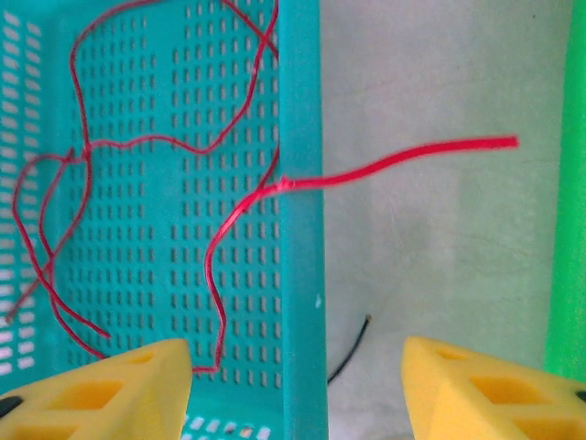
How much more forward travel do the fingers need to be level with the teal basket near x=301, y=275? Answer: That'd be 2.2 cm.
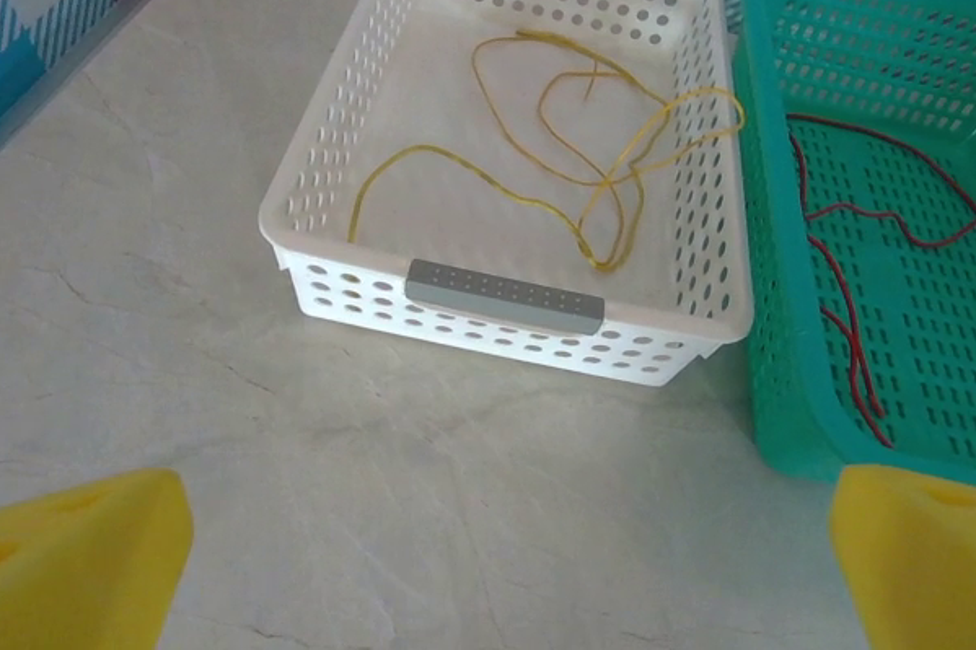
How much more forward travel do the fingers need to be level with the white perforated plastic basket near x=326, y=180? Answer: That'd be 24.8 cm.
